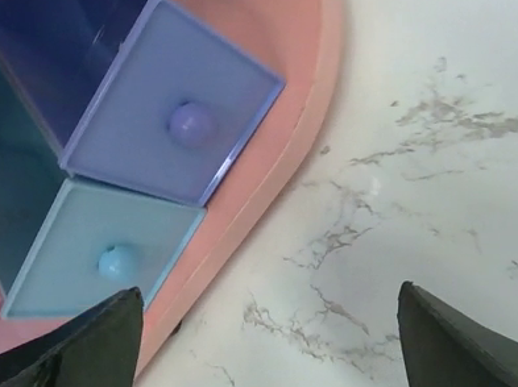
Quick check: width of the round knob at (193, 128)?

1.8 cm.

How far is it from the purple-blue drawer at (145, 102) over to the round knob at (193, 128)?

2.1 cm.

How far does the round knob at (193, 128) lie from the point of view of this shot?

21.2 cm.

